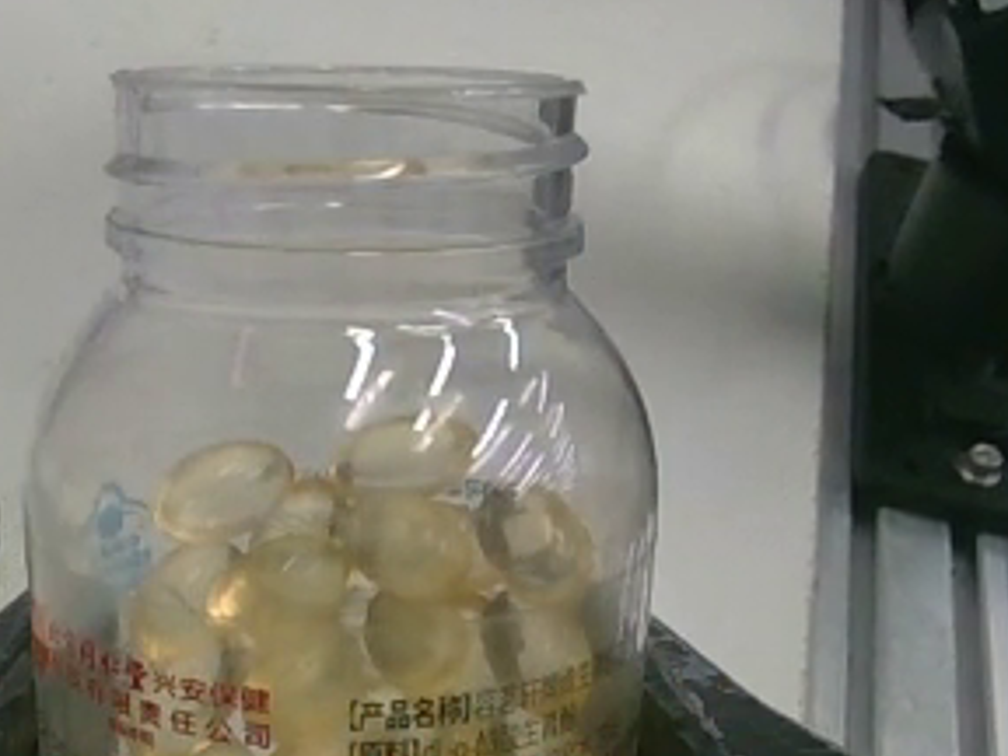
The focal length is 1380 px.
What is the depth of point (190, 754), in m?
0.097
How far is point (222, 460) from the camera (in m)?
0.095
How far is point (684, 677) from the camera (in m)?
0.112
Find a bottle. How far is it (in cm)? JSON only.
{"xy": [344, 481], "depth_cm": 9.4}
